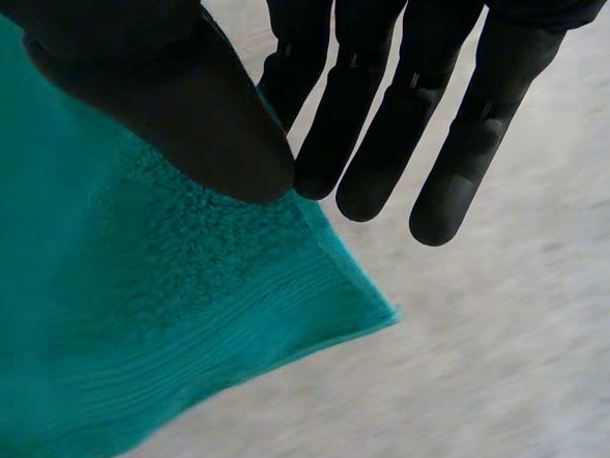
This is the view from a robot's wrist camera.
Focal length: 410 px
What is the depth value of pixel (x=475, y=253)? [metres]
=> 0.613
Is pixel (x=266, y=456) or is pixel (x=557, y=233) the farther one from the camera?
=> pixel (x=557, y=233)
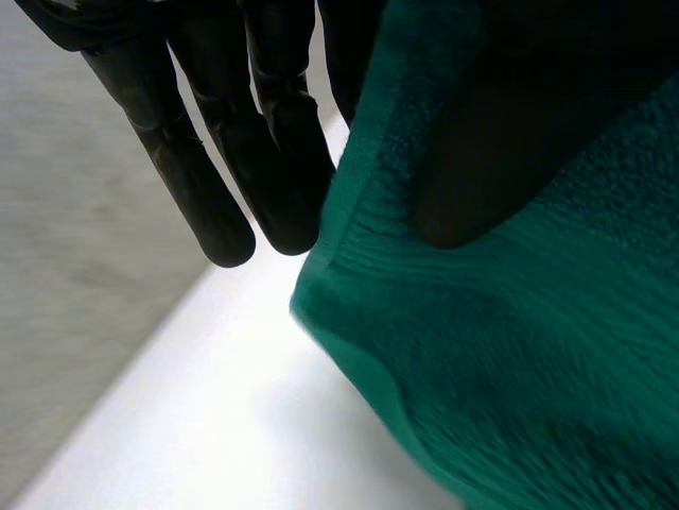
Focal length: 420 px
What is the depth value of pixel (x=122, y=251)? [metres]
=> 0.529
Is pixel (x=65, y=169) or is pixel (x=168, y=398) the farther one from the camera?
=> pixel (x=65, y=169)
